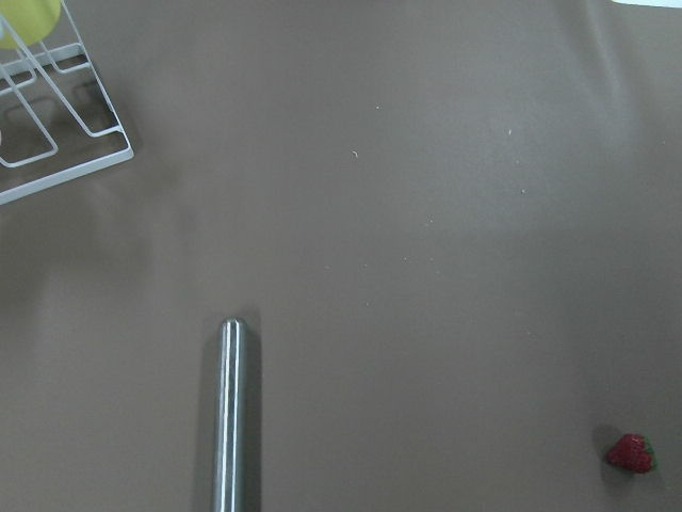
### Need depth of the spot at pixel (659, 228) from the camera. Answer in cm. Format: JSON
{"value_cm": 52.8}

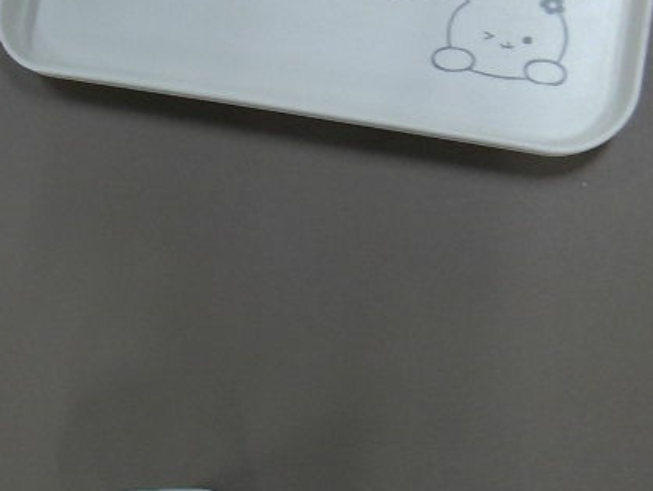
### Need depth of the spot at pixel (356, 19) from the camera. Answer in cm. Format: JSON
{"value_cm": 35.1}

